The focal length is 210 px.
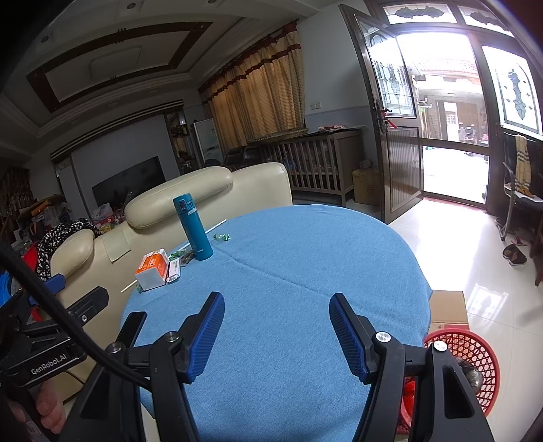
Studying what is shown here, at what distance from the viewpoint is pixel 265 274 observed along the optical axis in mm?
532

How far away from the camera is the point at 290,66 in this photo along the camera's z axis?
223.5 cm

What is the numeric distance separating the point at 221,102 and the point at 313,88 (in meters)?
2.259

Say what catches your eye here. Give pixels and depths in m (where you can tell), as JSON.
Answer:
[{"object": "cardboard box", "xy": [447, 306], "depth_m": 0.445}, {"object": "red mesh basket", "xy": [471, 360]}, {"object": "tissue pack", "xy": [152, 268], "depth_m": 0.552}]

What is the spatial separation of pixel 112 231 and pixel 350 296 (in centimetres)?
93.1

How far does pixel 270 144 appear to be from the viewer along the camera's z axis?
2.555 meters

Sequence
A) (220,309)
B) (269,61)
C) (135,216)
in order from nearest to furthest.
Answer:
(220,309) → (135,216) → (269,61)

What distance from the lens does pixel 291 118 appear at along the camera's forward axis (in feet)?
9.274

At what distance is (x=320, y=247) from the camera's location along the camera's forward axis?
582 millimetres

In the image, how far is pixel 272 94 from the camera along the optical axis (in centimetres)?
275.9

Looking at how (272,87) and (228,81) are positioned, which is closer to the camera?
(272,87)

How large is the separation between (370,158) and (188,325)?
8.948 feet

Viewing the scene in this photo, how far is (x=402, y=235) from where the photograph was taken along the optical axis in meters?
1.549

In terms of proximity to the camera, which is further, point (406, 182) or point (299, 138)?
point (299, 138)

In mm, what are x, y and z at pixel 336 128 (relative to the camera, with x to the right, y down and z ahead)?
(683, -1228, 2002)

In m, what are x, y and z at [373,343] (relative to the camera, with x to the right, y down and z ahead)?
(0.042, 0.044, 0.073)

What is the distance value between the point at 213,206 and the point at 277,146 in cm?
190.0

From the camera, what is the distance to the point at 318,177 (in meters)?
2.308
